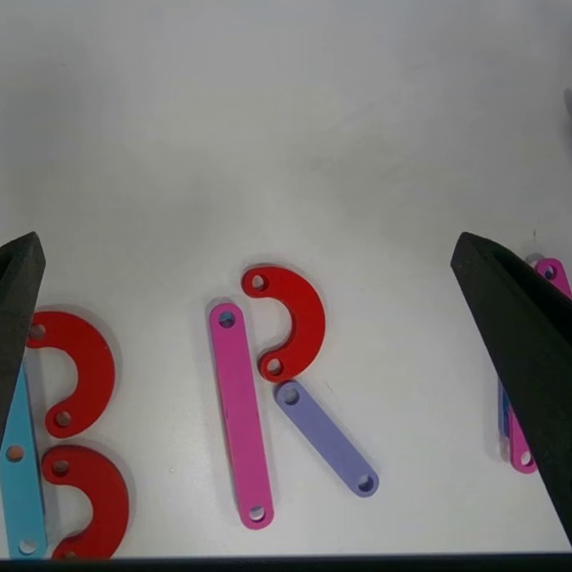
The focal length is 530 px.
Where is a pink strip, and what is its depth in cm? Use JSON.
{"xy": [233, 360], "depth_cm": 30.3}
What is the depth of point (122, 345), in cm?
30.4
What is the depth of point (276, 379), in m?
0.311
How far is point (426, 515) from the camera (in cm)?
32.6
